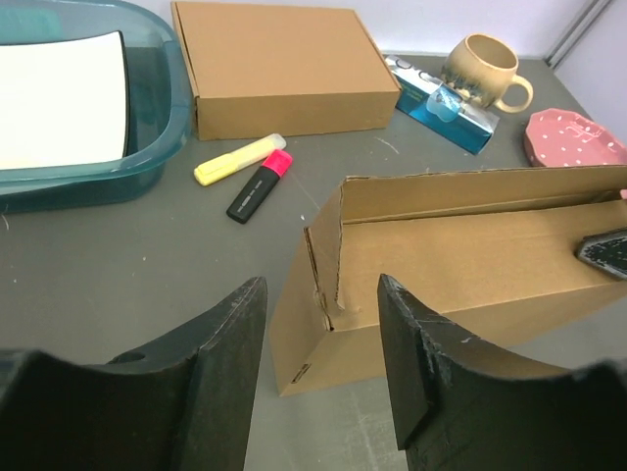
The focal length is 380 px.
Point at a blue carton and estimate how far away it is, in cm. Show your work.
Pixel: (427, 100)
Endpoints: (423, 123), (445, 85)
Apparent size = √((445 − 423)² + (123 − 85)²) = 44 px
Physical size ≈ 6.0 cm
Depth = focal length × physical size ÷ apparent size = 380 × 6.0 ÷ 44 = 51.8 cm
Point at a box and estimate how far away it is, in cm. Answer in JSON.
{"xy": [288, 71], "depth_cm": 46.2}
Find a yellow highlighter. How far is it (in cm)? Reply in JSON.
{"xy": [231, 162], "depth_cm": 42.9}
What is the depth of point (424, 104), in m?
0.55
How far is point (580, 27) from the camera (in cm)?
73.1
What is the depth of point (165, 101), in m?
0.41
